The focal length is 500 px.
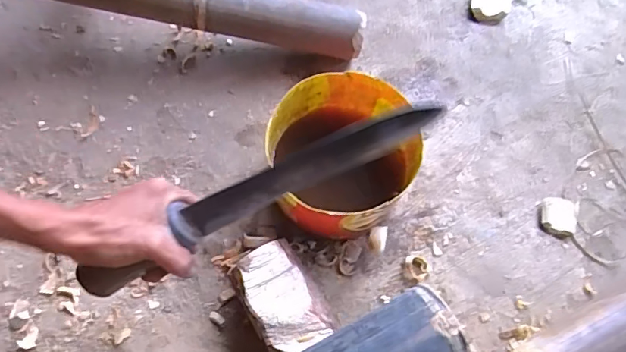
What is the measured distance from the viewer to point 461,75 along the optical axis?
61.8 cm

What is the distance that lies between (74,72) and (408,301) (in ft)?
1.543

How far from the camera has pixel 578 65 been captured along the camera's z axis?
628mm

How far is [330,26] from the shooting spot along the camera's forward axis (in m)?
0.566

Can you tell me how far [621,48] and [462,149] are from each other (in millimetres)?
261

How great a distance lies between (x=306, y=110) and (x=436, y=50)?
202 millimetres

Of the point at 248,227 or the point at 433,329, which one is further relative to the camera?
the point at 248,227

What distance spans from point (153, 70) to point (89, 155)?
4.98 inches

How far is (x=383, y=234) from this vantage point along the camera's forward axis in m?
0.506

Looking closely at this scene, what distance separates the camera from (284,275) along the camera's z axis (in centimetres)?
46.9

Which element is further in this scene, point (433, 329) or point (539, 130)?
point (539, 130)

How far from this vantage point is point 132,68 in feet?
1.981

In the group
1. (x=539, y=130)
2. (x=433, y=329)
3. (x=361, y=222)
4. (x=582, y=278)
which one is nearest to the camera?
(x=433, y=329)

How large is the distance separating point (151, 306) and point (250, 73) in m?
0.291

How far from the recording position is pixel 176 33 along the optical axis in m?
0.618

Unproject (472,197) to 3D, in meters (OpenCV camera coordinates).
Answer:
(0.180, 0.024, 0.560)

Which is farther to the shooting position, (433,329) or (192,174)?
(192,174)

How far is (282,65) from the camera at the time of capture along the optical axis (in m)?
0.606

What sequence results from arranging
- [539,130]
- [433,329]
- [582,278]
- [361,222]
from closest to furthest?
[433,329] → [361,222] → [582,278] → [539,130]

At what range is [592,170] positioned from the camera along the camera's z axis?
577mm

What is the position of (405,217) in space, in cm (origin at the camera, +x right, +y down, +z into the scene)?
(10.2, 4.6, 54.9)

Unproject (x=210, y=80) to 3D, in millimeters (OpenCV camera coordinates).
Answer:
(-124, -116, 603)

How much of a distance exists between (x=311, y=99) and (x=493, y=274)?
26.9 centimetres
